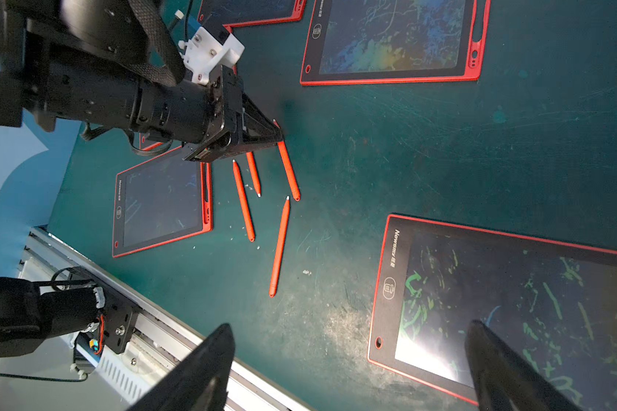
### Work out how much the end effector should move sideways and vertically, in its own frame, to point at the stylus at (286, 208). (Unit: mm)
Left 78 mm, down 65 mm

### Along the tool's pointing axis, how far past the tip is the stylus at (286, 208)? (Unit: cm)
22.0 cm

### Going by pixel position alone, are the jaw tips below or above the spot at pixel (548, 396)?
Above

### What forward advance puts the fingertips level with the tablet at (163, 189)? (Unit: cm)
30.8 cm

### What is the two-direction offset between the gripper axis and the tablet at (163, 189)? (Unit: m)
Left 0.303 m, down 0.082 m

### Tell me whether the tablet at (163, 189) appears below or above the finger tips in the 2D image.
Above

